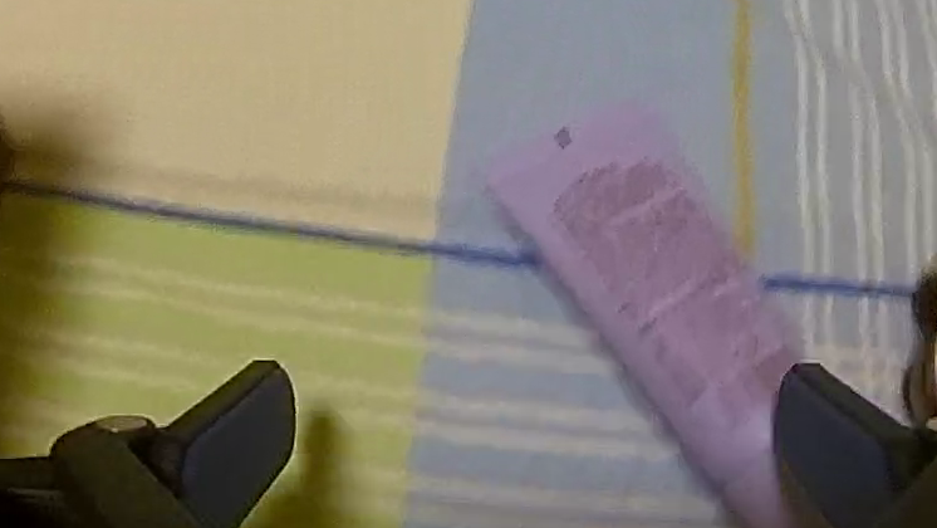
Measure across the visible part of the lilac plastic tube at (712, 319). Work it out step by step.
Real size ≈ 3.2 cm
Edge pixels: (633, 378), (758, 286)
Size in pixels = sqrt((758 - 633)^2 + (378 - 286)^2) = 155 px
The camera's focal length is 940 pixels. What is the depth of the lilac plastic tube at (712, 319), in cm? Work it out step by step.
Depth = focal length * real size / size in pixels = 940 * 3.2 / 155 = 19.4 cm
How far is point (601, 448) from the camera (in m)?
0.185
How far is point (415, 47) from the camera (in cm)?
22.7
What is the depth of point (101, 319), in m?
0.183
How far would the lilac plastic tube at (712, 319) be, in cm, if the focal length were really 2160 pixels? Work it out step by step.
Depth = focal length * real size / size in pixels = 2160 * 3.2 / 155 = 44.6 cm
